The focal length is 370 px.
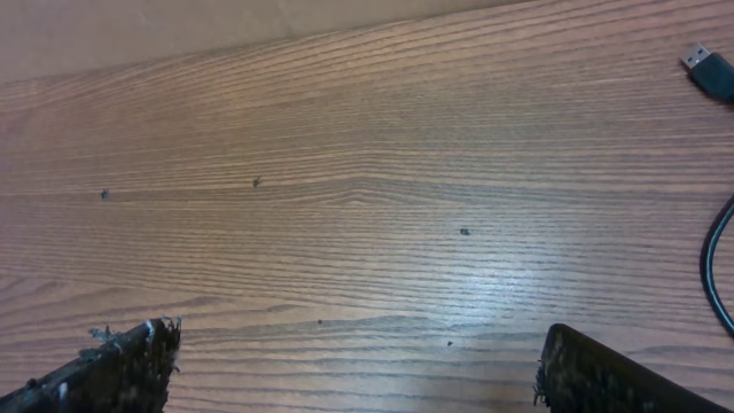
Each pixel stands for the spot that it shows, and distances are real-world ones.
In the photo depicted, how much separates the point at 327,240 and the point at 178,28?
0.925ft

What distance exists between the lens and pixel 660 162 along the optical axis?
236 mm

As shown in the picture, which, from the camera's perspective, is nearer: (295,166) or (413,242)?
(413,242)

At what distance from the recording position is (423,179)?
28.1 centimetres

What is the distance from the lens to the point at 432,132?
0.959ft

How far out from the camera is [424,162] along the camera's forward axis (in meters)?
0.286

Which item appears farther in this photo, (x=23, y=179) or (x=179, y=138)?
(x=23, y=179)

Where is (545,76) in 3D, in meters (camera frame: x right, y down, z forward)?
(0.137, -0.097, 0.279)

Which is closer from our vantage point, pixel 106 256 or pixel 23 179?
pixel 106 256

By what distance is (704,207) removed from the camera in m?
0.221

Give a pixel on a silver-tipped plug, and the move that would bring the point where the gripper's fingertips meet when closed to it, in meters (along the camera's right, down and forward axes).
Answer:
[709, 65], offset (0.224, -0.125, 0.145)

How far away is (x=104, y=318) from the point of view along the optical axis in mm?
328

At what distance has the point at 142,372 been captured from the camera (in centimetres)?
8.3

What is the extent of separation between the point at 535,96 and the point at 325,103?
173 millimetres

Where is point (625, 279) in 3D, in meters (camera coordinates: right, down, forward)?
(0.157, 0.045, 0.220)

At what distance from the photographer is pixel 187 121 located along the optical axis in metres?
0.381

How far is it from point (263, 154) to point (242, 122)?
0.157ft

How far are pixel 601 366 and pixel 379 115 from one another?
26.5 centimetres
